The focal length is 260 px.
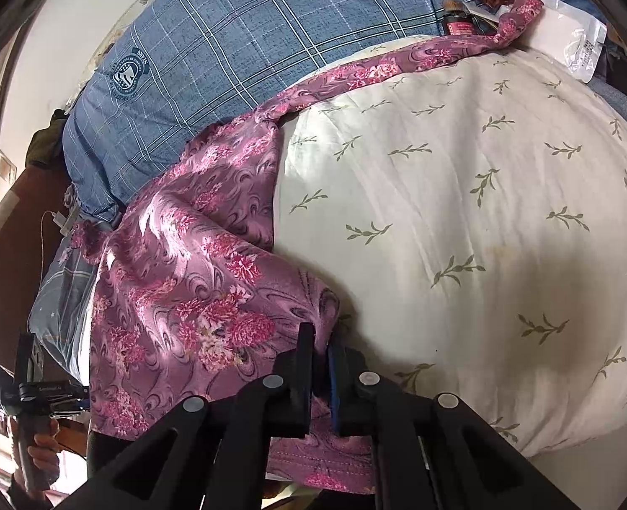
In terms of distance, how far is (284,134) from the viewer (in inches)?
8.93

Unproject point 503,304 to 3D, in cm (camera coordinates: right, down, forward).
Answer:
(7.5, 1.9, 8.0)

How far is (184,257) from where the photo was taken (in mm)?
184

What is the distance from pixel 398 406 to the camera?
6.2cm

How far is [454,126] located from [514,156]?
0.043 m

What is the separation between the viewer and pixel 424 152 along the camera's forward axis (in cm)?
12.6

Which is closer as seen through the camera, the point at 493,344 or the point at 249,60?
the point at 493,344

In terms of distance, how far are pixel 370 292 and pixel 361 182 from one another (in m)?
0.065

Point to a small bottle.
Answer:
(460, 22)

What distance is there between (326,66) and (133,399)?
18.78 inches

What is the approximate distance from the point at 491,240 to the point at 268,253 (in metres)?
0.115

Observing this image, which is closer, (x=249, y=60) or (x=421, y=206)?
(x=421, y=206)

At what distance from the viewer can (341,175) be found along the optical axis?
5.95 inches

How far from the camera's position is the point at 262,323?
12.7cm

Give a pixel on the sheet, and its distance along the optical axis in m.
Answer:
[456, 227], 0.101 m

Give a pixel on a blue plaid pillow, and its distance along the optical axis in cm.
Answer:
(226, 60), 34.8 cm

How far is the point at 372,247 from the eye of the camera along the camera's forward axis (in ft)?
0.388

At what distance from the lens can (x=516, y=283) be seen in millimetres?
80

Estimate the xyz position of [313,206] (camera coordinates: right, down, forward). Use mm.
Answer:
(0, -29, 151)
